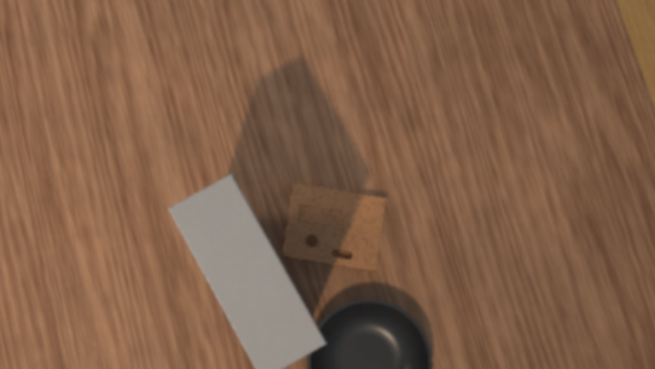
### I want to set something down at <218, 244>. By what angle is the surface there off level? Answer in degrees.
0

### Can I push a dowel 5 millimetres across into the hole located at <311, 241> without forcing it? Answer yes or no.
yes

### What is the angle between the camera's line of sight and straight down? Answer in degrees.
10

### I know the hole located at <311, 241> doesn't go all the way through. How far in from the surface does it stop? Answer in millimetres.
7

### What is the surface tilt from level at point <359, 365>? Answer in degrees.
0

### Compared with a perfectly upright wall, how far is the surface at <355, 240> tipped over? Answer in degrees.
90

